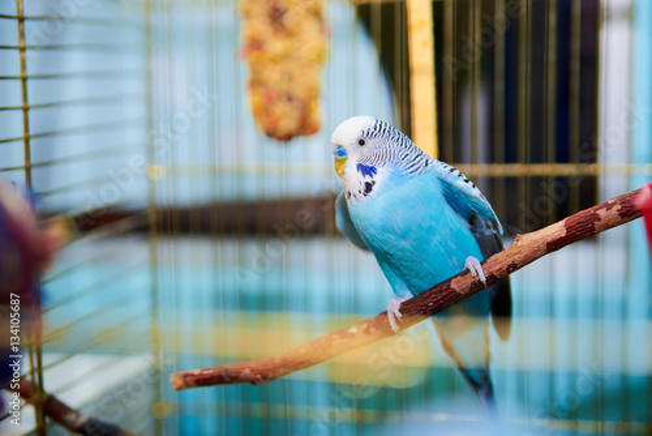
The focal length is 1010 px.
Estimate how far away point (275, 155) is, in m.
0.705
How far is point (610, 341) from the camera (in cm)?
68.0
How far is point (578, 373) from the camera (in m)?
0.671
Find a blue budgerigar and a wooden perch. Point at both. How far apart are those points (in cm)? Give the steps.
Blue budgerigar: pixel (423, 234), depth: about 52.0 cm
Wooden perch: pixel (424, 299), depth: about 52.4 cm
Gap across the image: about 3.4 cm
Depth gap = 52.4 - 52.0 = 0.4 cm
Distance = sqrt(gap across the image^2 + depth gap^2) = sqrt(3.4^2 + 0.4^2) = 3.4 cm
